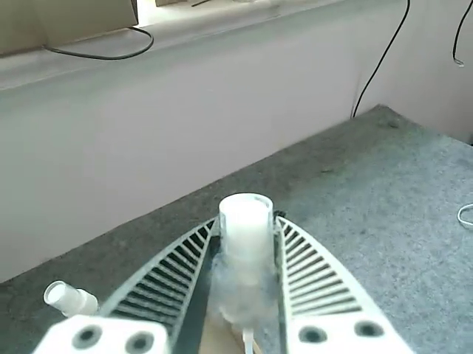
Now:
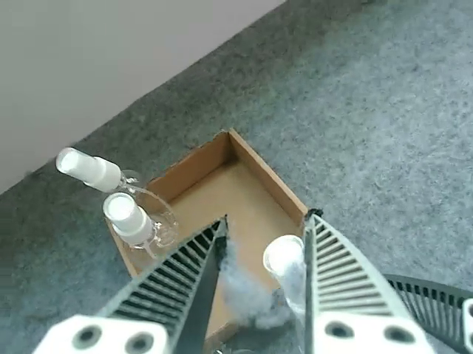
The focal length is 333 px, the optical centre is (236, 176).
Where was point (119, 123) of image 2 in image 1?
[99, 245]
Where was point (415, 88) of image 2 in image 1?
[363, 248]
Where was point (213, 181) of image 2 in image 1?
hidden
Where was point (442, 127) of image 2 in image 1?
[385, 287]
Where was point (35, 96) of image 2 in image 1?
[29, 215]
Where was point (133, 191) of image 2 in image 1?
hidden
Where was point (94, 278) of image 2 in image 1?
out of view
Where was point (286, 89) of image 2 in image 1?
hidden
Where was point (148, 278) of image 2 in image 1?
on the gripper
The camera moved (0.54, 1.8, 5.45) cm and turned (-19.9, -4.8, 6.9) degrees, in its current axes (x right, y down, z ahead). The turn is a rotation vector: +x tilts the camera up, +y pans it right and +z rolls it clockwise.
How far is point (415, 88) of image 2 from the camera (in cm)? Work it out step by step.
Match in image 1: (363, 248)
Lens distortion: small
Without the rotation = (363, 248) rotated by (19.9, 4.8, -6.9) degrees = (396, 114)
Disparity in y = 114 - 88 = 26 px
Pixels from centre = 114 - 176 = -62 px
Depth = (focal length * move down - pixels from centre * move ahead) / disparity = (333 * 1.8 - (-62) * 5.45) / 26 = (599.4 - (-337.9)) / 26 = 937.3 / 26 = 36.0 cm
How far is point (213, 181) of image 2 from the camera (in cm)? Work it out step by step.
Match in image 1: hidden, so can't triangulate
Estimated depth ≈ 36.3 cm
